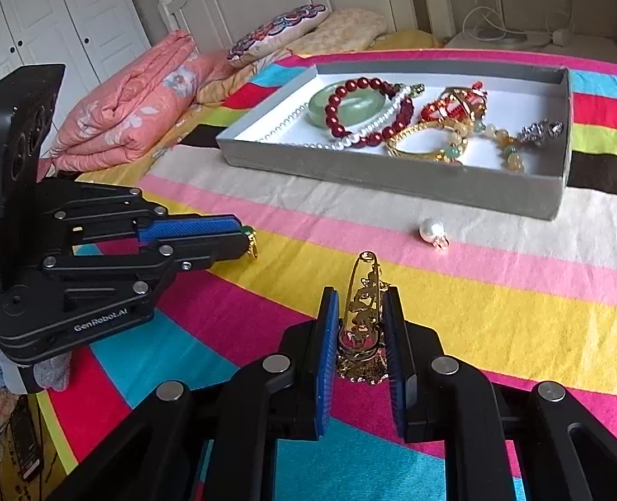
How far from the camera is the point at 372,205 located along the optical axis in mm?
221

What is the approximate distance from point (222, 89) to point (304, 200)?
0.962 metres

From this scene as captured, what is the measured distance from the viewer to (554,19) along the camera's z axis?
63.6cm

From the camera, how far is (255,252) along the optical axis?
22.7 centimetres

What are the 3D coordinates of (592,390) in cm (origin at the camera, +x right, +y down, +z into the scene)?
(11.4, 6.4, 9.9)

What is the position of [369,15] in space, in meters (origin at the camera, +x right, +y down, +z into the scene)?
(0.177, -0.777, 0.934)

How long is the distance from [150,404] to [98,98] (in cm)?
126.0

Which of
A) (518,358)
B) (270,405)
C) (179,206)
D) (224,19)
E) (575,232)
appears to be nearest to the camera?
(270,405)

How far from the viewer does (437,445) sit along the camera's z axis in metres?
0.116

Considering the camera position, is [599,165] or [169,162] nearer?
[599,165]

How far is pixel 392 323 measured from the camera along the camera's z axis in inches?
3.81

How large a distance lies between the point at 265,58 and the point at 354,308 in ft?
3.282

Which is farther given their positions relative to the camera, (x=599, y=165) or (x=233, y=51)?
(x=233, y=51)

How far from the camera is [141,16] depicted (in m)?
1.705

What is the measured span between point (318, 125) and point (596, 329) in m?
0.280

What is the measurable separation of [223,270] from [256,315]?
0.051m

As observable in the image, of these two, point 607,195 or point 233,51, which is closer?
point 607,195

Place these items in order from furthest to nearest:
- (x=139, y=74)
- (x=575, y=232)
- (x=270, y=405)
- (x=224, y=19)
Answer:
(x=224, y=19) > (x=139, y=74) > (x=575, y=232) > (x=270, y=405)

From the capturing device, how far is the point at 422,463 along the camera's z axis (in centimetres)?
11.4

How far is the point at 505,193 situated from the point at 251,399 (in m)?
0.166

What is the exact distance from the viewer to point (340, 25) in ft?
2.944

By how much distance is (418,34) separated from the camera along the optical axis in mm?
870

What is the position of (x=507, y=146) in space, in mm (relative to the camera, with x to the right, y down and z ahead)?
(137, -72, 203)
